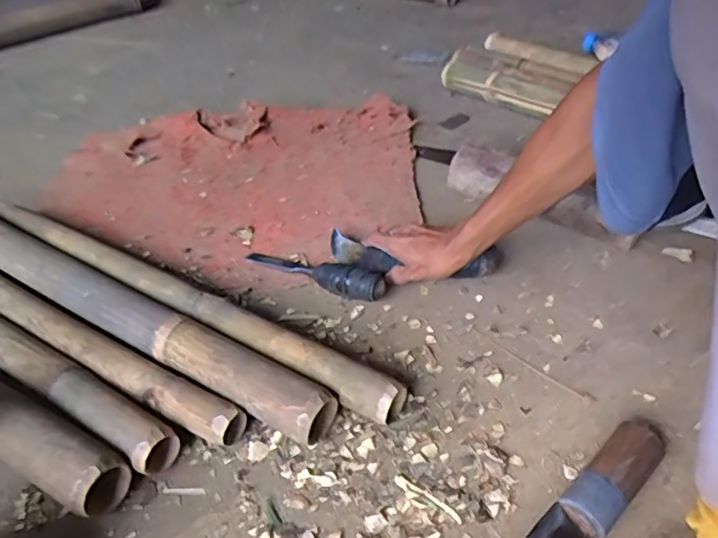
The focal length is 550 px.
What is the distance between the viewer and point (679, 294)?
23.77 inches

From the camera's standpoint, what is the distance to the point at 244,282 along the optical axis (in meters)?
0.686

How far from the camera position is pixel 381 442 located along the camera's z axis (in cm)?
51.5

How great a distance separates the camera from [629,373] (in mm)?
542

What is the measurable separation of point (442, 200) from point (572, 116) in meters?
0.351

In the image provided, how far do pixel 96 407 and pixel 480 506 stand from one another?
1.164 feet

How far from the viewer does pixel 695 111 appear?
18.4 centimetres

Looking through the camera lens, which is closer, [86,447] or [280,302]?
[86,447]

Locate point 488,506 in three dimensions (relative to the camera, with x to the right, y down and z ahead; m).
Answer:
(0.109, 0.199, 0.460)

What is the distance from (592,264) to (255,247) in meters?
0.422

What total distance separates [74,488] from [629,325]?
54.6 centimetres

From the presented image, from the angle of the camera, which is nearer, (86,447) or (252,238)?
(86,447)

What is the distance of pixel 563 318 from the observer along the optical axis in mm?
600

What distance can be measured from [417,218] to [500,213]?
0.243 m

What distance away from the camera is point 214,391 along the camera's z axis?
1.756 feet

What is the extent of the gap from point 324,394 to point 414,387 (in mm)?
101

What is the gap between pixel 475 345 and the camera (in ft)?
1.920

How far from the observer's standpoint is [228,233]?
754mm

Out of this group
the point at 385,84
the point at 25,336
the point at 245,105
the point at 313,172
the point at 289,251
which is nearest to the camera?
the point at 25,336

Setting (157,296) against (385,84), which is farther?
(385,84)

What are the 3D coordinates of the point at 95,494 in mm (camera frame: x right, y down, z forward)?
(-218, 187, 464)

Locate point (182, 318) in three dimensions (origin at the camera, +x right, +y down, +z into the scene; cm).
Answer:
(-18.5, 5.2, 58.6)

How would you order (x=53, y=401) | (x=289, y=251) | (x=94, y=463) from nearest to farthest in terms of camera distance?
(x=94, y=463) → (x=53, y=401) → (x=289, y=251)
